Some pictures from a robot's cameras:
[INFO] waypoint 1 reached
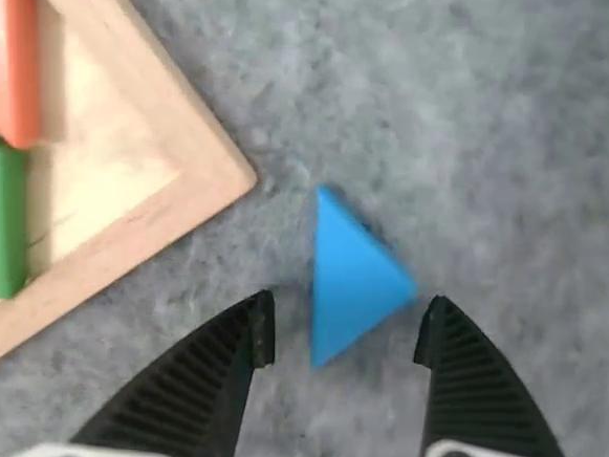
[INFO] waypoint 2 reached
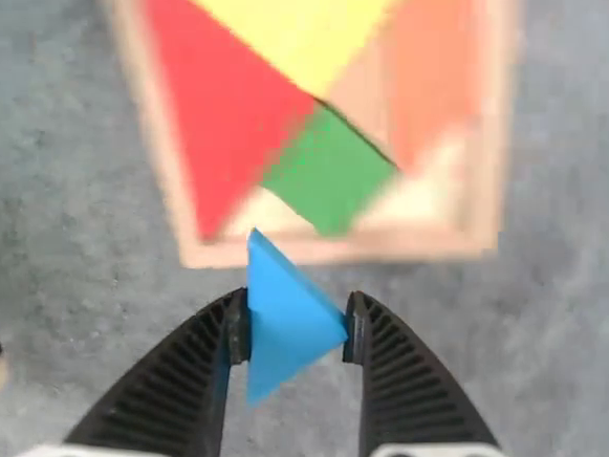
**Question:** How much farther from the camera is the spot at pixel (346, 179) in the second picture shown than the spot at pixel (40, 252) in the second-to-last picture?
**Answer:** 2.2 inches

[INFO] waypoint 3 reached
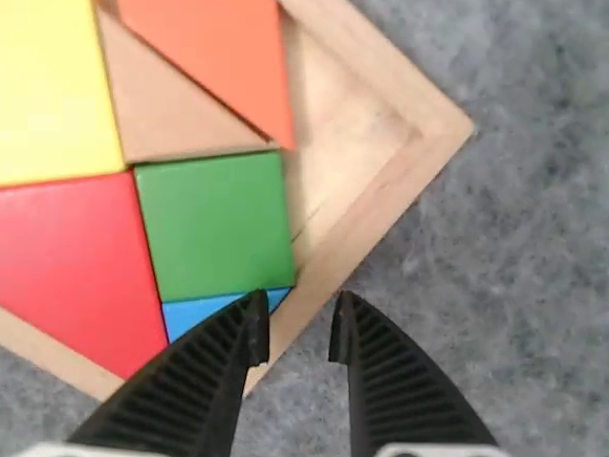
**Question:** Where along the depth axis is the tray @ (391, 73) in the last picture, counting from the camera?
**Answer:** 4.5 inches

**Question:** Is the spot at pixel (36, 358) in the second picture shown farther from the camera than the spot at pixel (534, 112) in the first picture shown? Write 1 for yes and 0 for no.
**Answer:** 1

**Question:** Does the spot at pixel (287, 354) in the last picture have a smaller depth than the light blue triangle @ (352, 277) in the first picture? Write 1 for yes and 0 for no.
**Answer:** 0

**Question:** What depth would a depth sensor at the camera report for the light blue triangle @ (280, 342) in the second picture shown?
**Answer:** 4.9 inches

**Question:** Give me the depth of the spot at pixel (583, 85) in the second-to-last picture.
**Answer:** 6.4 inches

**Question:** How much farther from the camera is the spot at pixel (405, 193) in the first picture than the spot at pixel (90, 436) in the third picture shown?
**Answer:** 1.4 inches

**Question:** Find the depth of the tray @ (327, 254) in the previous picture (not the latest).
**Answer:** 7.2 inches

